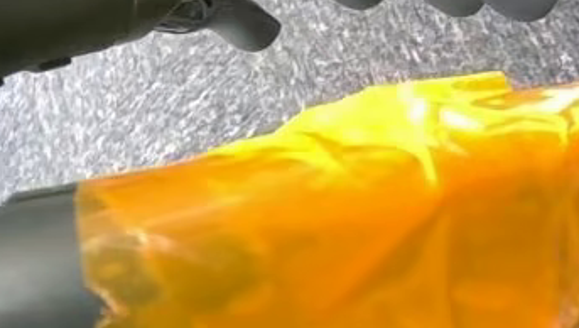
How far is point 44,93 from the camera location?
1.213 meters

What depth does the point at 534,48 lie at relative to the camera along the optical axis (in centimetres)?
64.2

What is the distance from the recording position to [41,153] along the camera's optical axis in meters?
1.201

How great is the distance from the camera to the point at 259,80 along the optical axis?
877mm

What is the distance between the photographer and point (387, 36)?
2.477ft

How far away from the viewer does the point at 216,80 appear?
930 mm

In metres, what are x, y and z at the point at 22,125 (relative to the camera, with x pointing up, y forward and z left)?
(0.062, 1.248, 0.435)

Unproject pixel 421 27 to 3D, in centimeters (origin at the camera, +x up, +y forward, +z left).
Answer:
(13.6, 72.7, -13.4)

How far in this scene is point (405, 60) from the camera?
73.6 cm

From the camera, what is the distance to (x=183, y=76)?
97.7 centimetres

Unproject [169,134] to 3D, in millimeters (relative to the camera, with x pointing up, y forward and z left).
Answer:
(38, 984, 155)

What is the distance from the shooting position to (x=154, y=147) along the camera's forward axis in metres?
1.004
